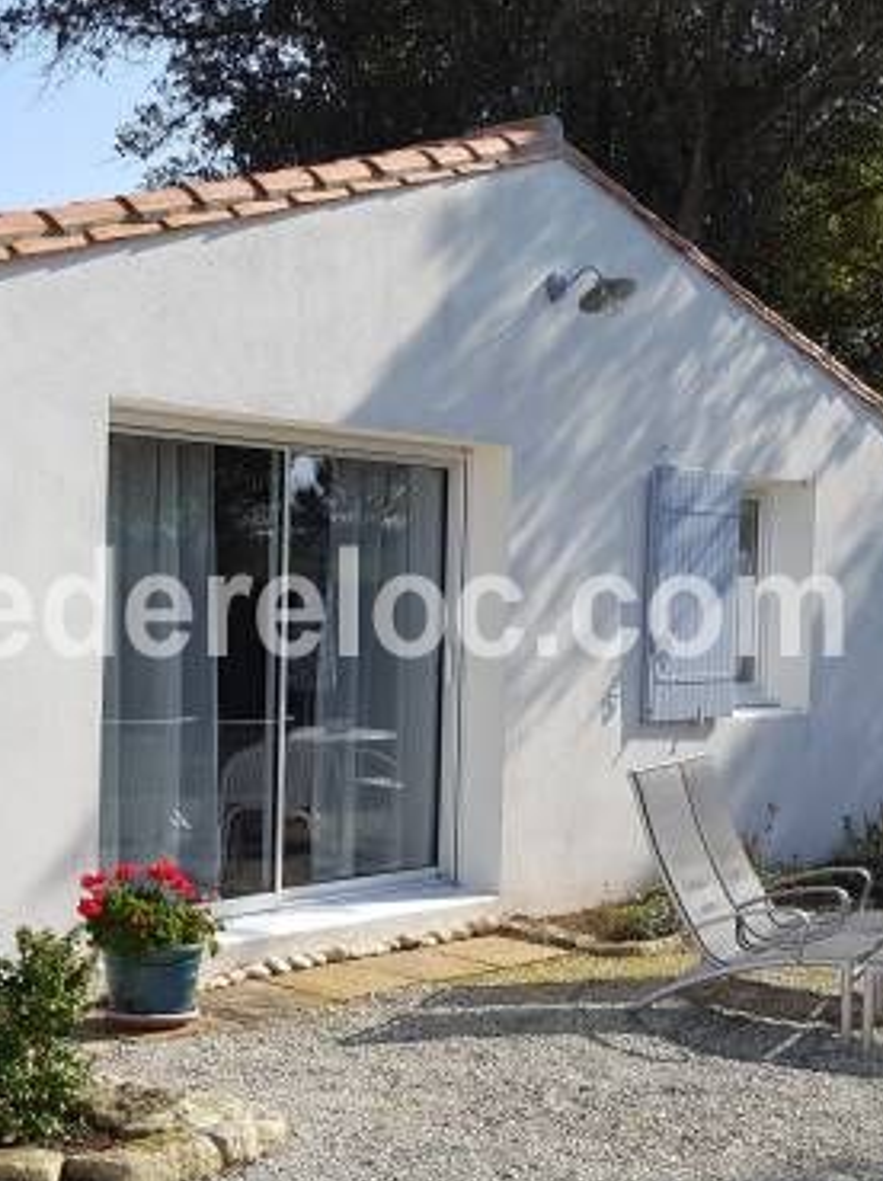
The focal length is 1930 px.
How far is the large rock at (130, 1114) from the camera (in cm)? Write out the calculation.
Edge pixels: (87, 1111), (186, 1111)
Physical size ≈ 29.8 cm
Size in pixels = 186 - 87 = 99 px
Distance from the camera = focal length · physical size / size in pixels = 1930 · 29.8 / 99 = 580.9 cm
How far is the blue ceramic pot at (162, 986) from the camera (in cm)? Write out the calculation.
Edge pixels: (105, 980), (202, 980)
Physical size ≈ 36.4 cm
Size in pixels = 202 - 105 = 97 px
Distance from the camera = focal length · physical size / size in pixels = 1930 · 36.4 / 97 = 724.2 cm
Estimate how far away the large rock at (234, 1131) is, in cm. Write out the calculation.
Edge pixels: (181, 1109), (287, 1137)
Physical size ≈ 33.0 cm
Size in pixels = √((287 - 181)² + (1137 - 1109)²) = 110 px
Distance from the camera = focal length · physical size / size in pixels = 1930 · 33.0 / 110 = 579.0 cm
